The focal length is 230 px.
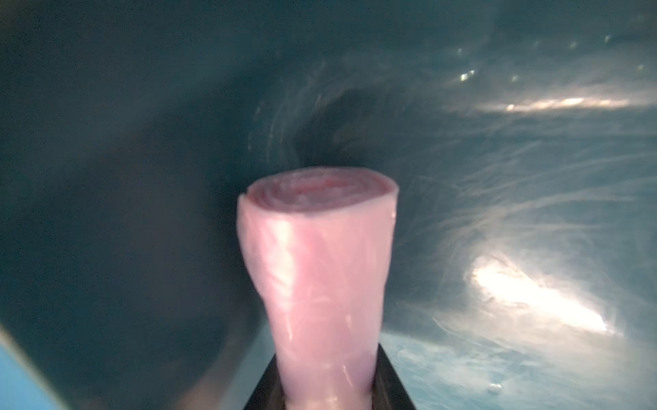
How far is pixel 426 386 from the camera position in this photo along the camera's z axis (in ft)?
0.37

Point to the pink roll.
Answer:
(320, 277)

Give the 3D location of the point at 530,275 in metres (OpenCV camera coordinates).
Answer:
(0.067, 0.018, 0.074)

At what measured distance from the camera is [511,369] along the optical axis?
9.2 centimetres

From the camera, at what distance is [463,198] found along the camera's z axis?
0.07 meters

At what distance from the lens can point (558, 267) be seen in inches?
2.78

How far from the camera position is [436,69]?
2.36 inches

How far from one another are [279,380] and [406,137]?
0.09 m

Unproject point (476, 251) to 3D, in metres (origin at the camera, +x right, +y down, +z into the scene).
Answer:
(0.051, 0.011, 0.077)

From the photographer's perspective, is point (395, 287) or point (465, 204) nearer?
point (465, 204)

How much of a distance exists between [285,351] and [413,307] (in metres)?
0.06

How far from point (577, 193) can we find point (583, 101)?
0.071 ft

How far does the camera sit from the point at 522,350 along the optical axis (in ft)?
0.28

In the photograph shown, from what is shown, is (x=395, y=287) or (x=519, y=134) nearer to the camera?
(x=519, y=134)

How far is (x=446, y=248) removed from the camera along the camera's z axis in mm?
80

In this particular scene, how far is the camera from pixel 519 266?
0.243 feet

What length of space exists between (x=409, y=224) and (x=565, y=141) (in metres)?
0.04
